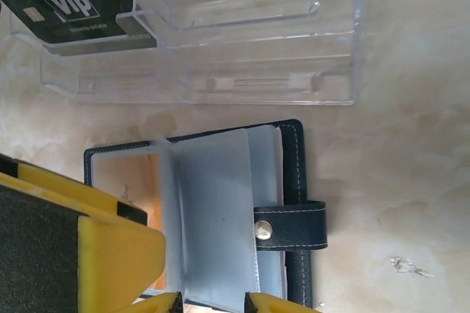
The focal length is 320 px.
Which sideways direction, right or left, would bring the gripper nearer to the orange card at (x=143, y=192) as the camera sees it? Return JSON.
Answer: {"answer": "left"}
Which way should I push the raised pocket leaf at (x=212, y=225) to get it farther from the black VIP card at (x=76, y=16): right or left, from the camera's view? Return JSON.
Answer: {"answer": "right"}
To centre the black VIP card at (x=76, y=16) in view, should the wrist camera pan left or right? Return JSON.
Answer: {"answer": "left"}
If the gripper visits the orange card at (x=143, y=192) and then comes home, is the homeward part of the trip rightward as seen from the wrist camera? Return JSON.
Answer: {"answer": "yes"}
